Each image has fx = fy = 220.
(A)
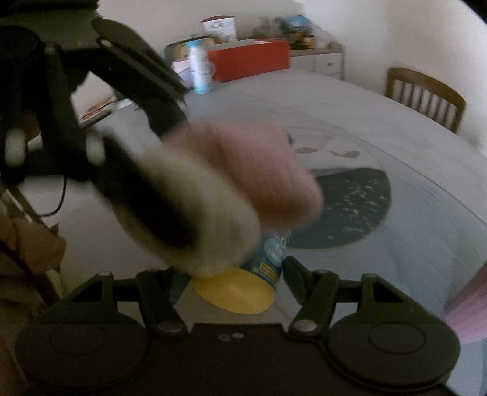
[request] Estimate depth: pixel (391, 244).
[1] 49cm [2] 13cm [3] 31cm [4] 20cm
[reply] [4]
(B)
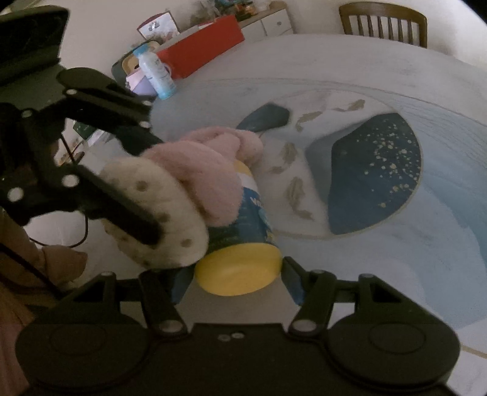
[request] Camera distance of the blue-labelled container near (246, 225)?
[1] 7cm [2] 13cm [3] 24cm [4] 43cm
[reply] [2]
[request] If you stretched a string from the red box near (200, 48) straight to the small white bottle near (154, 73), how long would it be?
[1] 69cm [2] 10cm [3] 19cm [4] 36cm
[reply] [3]
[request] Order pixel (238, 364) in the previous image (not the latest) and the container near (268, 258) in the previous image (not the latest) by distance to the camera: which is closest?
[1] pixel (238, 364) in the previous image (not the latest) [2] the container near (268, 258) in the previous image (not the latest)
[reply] [1]
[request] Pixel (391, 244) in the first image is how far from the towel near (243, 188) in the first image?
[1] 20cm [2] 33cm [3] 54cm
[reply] [1]
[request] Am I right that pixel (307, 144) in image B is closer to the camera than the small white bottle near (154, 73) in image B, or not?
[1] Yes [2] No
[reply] [1]
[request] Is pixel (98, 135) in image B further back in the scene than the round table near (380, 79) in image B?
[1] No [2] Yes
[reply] [2]
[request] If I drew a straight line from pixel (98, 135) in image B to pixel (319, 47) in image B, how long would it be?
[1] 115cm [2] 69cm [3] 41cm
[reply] [2]
